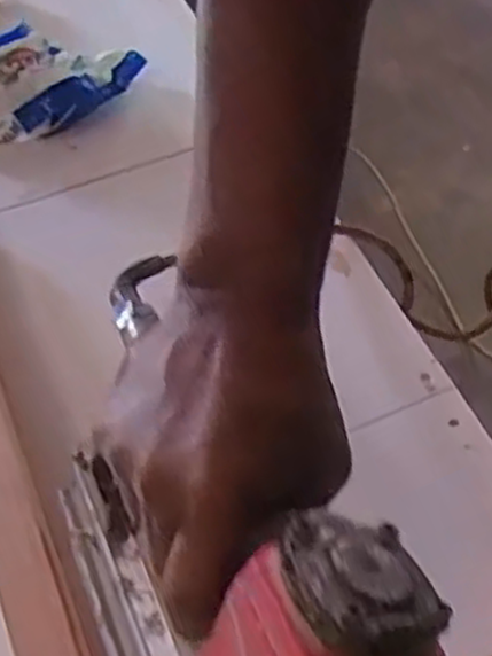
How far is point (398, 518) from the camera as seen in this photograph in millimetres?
503

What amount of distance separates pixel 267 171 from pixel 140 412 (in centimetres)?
10.6

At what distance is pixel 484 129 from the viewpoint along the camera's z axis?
192.8 cm

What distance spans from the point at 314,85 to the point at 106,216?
15.13 inches

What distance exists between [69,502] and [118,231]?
289 millimetres

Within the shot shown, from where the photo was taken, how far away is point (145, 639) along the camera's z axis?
0.393 metres

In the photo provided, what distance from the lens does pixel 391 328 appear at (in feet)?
1.889

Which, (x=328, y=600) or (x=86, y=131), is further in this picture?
(x=86, y=131)

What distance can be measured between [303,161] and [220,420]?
0.110 meters

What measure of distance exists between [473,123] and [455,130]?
50mm

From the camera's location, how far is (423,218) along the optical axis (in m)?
1.815

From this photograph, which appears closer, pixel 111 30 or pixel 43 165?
pixel 43 165

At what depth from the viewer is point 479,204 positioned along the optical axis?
5.853 ft

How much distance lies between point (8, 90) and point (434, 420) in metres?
0.447

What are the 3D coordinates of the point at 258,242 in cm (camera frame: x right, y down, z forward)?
(0.5, -3.3, 35.2)

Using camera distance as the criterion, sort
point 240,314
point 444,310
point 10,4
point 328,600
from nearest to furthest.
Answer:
1. point 328,600
2. point 240,314
3. point 10,4
4. point 444,310

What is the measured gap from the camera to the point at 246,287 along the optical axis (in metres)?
0.347

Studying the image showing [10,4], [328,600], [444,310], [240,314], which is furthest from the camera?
[444,310]

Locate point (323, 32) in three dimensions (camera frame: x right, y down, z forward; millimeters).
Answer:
(32, -117, 366)

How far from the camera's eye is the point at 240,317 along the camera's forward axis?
34.3cm

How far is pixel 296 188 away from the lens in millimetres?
357

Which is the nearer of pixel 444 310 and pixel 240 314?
pixel 240 314

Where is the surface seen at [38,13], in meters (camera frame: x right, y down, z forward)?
(-0.196, -0.299, 0.908)
